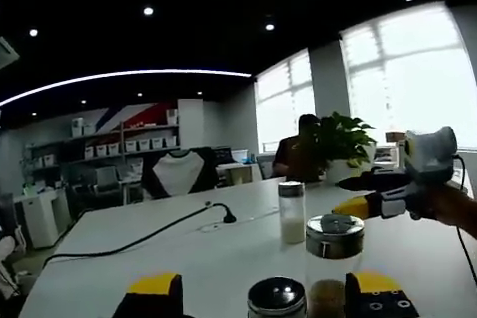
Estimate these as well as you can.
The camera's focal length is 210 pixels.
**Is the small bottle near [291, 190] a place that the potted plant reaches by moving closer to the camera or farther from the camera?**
closer

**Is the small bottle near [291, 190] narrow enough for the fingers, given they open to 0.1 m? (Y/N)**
Y

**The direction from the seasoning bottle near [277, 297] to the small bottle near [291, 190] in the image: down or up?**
up

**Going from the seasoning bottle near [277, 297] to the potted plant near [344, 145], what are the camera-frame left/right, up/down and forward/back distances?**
0.367 m right / 0.265 m up / 0.821 m forward

